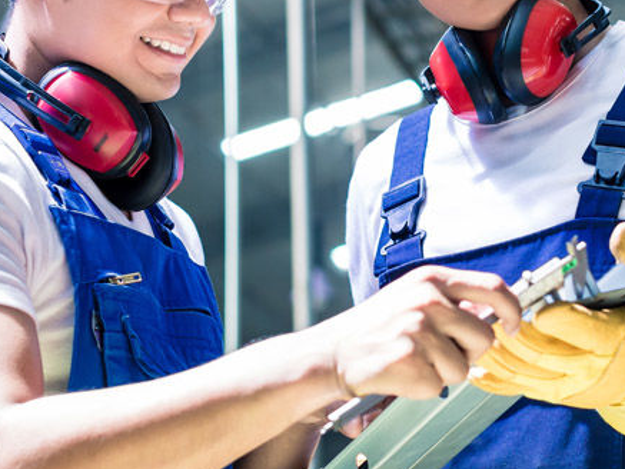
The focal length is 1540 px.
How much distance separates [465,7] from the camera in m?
2.19

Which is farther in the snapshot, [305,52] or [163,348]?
[305,52]

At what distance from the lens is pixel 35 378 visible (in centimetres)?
154

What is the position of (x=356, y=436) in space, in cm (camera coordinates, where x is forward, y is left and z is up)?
(183, -5, -24)

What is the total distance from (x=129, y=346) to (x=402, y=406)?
13.4 inches

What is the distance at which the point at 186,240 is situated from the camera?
2.23 meters

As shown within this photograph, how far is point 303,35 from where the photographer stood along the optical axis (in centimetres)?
696

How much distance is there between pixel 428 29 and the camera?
37.5 feet

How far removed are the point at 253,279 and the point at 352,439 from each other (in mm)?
13191

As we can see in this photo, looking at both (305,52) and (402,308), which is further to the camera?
(305,52)

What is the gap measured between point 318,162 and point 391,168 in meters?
10.1

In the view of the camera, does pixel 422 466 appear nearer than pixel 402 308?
No

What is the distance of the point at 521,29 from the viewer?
2.07 metres

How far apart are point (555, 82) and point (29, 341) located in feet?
2.83

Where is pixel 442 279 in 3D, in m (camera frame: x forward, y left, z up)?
(1.43, -0.12, -0.04)

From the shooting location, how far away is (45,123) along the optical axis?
192 cm

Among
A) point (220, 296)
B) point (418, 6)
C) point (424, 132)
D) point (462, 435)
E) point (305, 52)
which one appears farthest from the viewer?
point (220, 296)

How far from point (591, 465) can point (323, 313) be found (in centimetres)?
647

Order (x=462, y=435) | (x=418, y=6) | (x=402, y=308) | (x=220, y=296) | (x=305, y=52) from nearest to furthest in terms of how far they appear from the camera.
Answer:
(x=402, y=308) → (x=462, y=435) → (x=305, y=52) → (x=418, y=6) → (x=220, y=296)

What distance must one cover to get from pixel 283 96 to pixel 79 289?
31.9ft

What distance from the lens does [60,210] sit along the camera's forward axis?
5.90 feet

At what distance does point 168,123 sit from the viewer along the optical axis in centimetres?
207

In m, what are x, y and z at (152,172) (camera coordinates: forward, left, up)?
(2.00, 0.21, 0.08)
